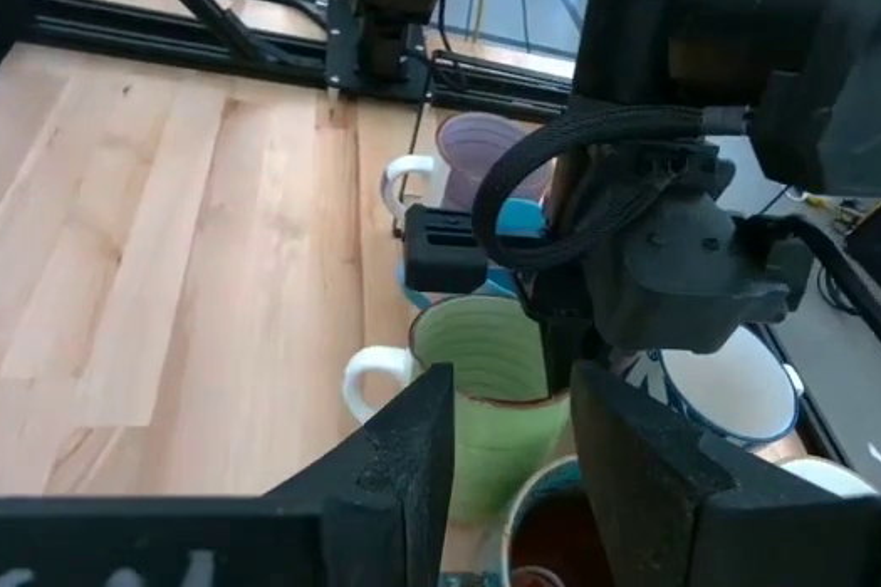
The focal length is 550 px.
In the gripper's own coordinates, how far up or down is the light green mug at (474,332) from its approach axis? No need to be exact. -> down 7cm
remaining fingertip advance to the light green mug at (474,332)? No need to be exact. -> 18cm
